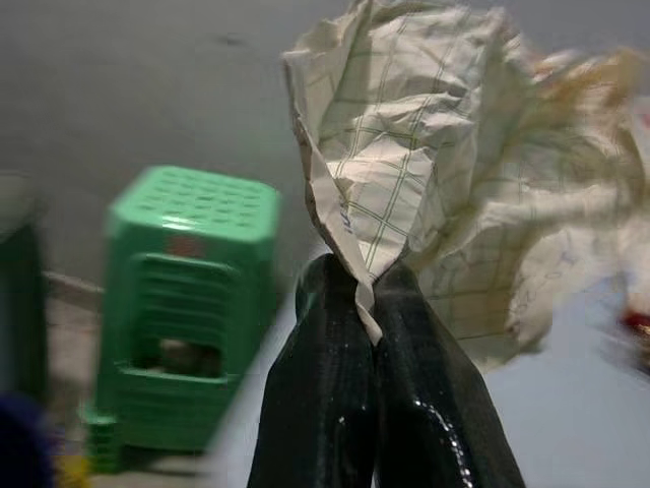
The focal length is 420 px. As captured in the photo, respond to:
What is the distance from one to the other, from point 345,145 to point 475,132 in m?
0.041

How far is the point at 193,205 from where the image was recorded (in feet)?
2.534

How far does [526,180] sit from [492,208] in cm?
2.1

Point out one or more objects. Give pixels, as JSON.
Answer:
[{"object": "green stool", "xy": [188, 305]}]

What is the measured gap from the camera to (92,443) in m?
0.845

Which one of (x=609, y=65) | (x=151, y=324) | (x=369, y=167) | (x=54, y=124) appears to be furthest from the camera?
(x=54, y=124)

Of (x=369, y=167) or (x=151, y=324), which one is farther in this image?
(x=151, y=324)

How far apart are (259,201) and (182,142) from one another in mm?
257

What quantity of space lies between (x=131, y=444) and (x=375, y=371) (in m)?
0.977

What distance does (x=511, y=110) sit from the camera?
134 millimetres

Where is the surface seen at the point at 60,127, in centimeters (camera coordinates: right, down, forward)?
(-63.8, -28.2, 95.8)

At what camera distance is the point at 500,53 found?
128 millimetres

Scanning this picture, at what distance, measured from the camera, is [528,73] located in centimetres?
13.2

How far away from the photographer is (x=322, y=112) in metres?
0.111

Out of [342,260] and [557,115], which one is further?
[557,115]

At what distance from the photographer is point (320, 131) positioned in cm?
11.1

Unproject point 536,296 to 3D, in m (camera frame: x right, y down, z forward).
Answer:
(0.062, 0.015, 0.121)

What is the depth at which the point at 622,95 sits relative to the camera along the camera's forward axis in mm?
131
